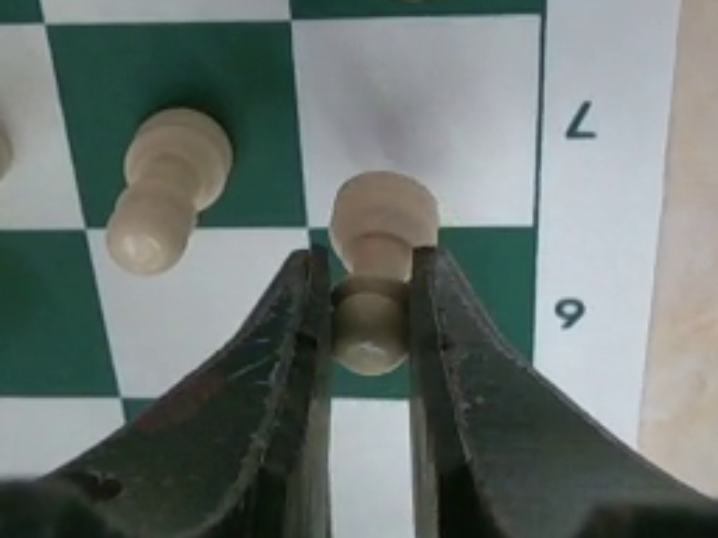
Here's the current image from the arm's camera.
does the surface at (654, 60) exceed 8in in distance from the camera No.
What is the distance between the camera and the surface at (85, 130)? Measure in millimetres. 173mm.
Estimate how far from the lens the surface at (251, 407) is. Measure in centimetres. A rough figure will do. 9cm.
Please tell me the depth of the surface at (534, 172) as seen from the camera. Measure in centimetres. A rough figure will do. 17cm.
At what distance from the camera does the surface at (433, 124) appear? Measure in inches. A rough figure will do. 7in.
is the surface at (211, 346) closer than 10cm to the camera No.
